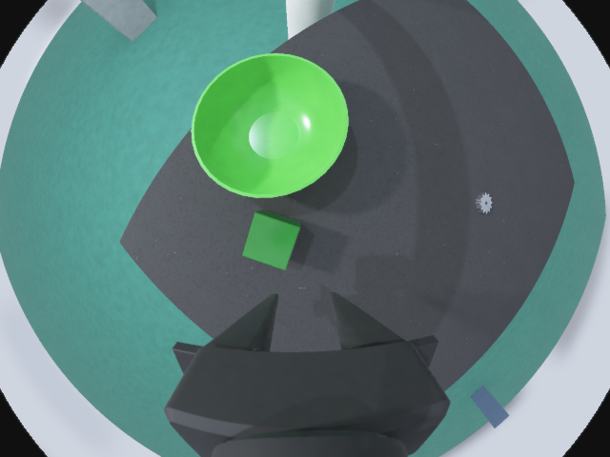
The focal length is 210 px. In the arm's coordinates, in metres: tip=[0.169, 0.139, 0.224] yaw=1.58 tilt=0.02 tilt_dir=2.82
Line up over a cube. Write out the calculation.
Cube: pixel (272, 239)
Going straight down, the gripper lands at: (302, 251)
Gap right in the image ~ -0.031 m
Gap up in the image ~ 0.025 m
Image right, in the arm's axes = (cos(yaw), sin(yaw)) = (cos(1.58), sin(1.58)) = (-0.009, 1.000)
Image up, in the arm's axes = (-sin(yaw), cos(yaw)) = (-1.000, -0.009)
Move = gap right * image right + gap up * image up = -0.031 * (-0.009, 1.000) + 0.025 * (-1.000, -0.009) = (-0.025, -0.031) m
New position = tip + move = (0.169, 0.139) + (-0.025, -0.031) = (0.144, 0.108) m
Length of the move = sqrt((-0.025)**2 + (-0.031)**2) = 0.040 m
Lined up to begin with (within 0.02 m)? 0.040 >= 0.02, so no
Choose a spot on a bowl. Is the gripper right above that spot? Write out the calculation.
Bowl: pixel (269, 126)
Going straight down, the gripper lands at: (302, 251)
Gap right in the image ~ -0.037 m
Gap up in the image ~ 0.155 m
Image right, in the arm's axes = (cos(yaw), sin(yaw)) = (cos(1.58), sin(1.58)) = (-0.009, 1.000)
Image up, in the arm's axes = (-sin(yaw), cos(yaw)) = (-1.000, -0.009)
Move = gap right * image right + gap up * image up = -0.037 * (-0.009, 1.000) + 0.155 * (-1.000, -0.009) = (-0.155, -0.038) m
New position = tip + move = (0.169, 0.139) + (-0.155, -0.038) = (0.014, 0.101) m
Length of the move = sqrt((-0.155)**2 + (-0.038)**2) = 0.160 m
Lined up (within 0.02 m)? 0.160 >= 0.02, so no
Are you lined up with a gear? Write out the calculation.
Gear: pixel (483, 203)
Going straight down, the gripper lands at: (302, 251)
Gap right in the image ~ 0.280 m
Gap up in the image ~ 0.061 m
Image right, in the arm's axes = (cos(yaw), sin(yaw)) = (cos(1.58), sin(1.58)) = (-0.009, 1.000)
Image up, in the arm's axes = (-sin(yaw), cos(yaw)) = (-1.000, -0.009)
Move = gap right * image right + gap up * image up = 0.280 * (-0.009, 1.000) + 0.061 * (-1.000, -0.009) = (-0.064, 0.279) m
New position = tip + move = (0.169, 0.139) + (-0.064, 0.279) = (0.105, 0.418) m
Length of the move = sqrt((-0.064)**2 + 0.279**2) = 0.286 m
Lined up (within 0.02 m)? 0.286 >= 0.02, so no
